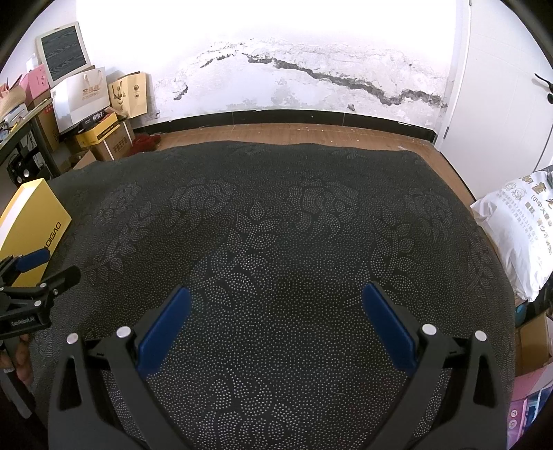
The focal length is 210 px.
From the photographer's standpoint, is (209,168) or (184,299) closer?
(184,299)

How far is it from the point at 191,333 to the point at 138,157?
15.01 inches

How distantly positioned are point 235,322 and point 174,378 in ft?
0.264

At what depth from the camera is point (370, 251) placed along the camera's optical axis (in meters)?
0.209

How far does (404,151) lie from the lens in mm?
348

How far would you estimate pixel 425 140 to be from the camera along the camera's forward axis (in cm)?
132.7

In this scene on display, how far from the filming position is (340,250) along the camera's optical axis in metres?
0.211

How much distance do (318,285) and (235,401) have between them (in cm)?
12.9

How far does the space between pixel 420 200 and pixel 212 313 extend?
30.3 cm

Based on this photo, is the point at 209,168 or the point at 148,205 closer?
the point at 148,205

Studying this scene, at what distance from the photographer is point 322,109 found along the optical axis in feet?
4.273

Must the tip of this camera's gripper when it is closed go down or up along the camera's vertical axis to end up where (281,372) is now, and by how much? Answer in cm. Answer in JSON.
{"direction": "down", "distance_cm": 8.1}

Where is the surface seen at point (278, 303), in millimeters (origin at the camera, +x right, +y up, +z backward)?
(0, -68, -179)

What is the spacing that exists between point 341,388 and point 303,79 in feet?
4.940

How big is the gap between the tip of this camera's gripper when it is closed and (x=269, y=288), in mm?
64

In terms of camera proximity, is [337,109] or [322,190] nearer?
[322,190]

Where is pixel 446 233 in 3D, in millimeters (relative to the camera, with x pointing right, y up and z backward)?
(228, -9, -220)

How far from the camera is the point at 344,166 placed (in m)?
0.306

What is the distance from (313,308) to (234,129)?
1.449 metres

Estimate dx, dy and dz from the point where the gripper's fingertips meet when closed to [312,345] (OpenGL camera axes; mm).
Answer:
(27, -63, -25)

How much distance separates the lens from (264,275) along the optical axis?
197 mm

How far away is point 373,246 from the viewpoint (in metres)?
0.213

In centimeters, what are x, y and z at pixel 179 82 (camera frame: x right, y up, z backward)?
(-71.1, 103.4, -113.1)

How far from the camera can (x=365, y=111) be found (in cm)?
127.1

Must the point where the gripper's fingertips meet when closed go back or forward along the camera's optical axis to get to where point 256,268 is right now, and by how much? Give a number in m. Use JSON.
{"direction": "forward", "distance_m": 0.073}

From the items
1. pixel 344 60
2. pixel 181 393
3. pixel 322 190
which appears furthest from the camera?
pixel 344 60

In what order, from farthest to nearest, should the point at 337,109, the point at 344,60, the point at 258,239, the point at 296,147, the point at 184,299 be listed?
the point at 337,109
the point at 344,60
the point at 296,147
the point at 258,239
the point at 184,299
